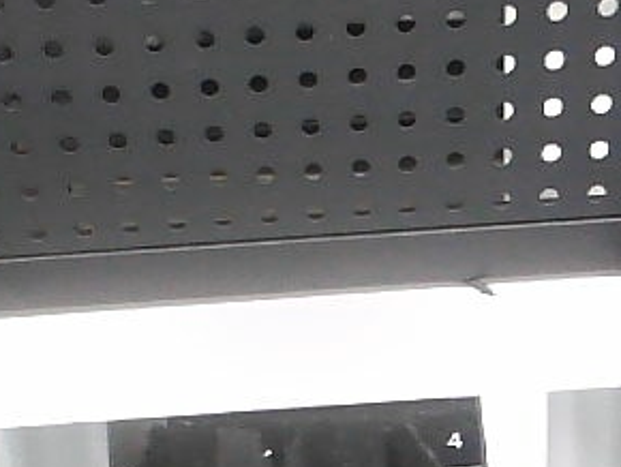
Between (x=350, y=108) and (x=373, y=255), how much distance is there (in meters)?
0.055

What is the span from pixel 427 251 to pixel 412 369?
0.042 m

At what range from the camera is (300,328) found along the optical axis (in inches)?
14.52

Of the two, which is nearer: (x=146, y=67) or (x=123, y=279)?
(x=146, y=67)

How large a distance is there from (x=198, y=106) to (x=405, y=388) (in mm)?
117

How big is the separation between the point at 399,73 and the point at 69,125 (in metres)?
0.109

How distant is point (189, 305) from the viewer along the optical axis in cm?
37.5

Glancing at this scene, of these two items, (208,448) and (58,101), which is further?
(58,101)

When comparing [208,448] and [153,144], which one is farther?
[153,144]

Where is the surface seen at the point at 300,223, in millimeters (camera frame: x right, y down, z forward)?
(-4, -3, 364)

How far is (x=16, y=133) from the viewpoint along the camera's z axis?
345mm

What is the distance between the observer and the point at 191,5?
330 mm

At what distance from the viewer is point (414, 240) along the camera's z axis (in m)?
0.369

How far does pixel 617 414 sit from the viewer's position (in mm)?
1224

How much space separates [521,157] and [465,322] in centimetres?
5.9

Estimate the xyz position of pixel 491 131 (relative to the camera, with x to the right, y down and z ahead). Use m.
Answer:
(0.059, -0.034, 0.353)

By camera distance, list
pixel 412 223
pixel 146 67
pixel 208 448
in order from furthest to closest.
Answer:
pixel 412 223 → pixel 146 67 → pixel 208 448

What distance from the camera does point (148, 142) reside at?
13.73 inches

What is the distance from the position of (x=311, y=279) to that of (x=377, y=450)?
0.267 metres

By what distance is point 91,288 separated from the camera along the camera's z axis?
0.371 metres

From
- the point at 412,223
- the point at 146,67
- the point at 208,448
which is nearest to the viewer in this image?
the point at 208,448

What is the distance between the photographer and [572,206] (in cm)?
36.6

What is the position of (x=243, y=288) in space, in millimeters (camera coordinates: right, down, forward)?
(-24, 20, 375)
